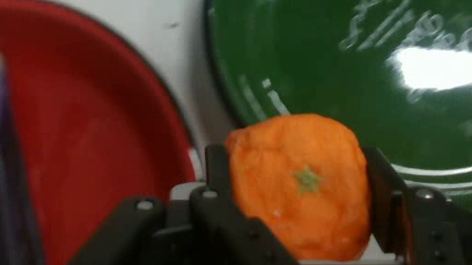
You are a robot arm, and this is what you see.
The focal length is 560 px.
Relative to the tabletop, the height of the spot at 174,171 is 2.6 centimetres.
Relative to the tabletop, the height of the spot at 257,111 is 2.2 centimetres.
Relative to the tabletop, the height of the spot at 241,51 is 1.9 centimetres.
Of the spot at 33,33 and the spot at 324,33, the spot at 324,33 is lower.
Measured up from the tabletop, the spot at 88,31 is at 3.6 centimetres.
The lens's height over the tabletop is 28.8 centimetres.
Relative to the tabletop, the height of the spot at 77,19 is 3.7 centimetres.
